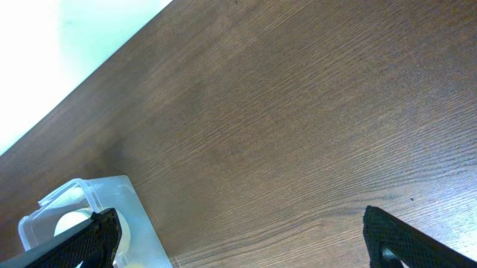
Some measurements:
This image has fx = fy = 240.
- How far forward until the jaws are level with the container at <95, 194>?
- Looks like 21.5 centimetres.
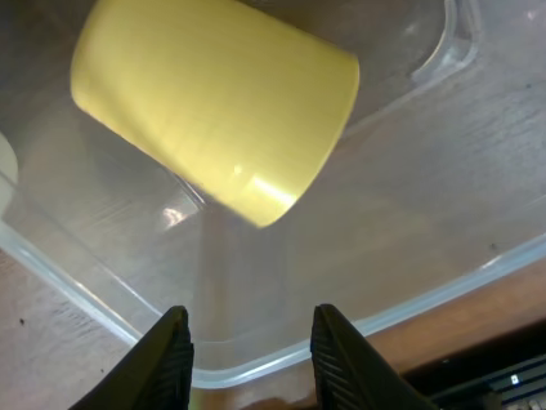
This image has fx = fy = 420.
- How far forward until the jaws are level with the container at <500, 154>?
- Looks like 14.3 centimetres.
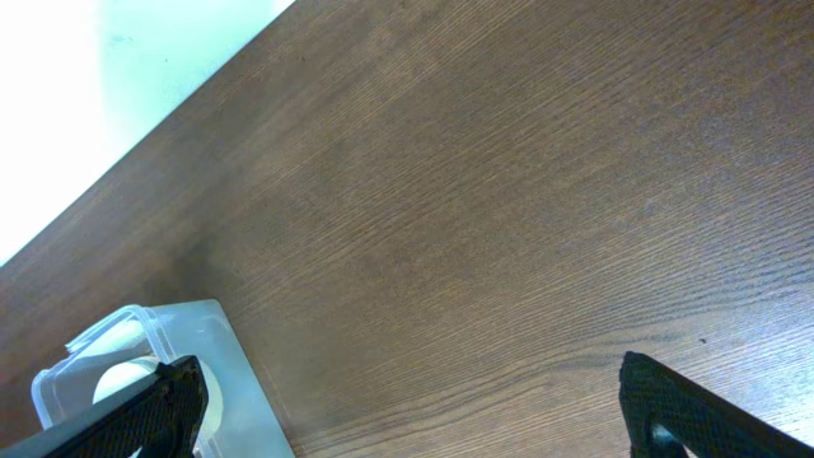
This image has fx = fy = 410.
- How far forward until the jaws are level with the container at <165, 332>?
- Looks like 21.9 centimetres.
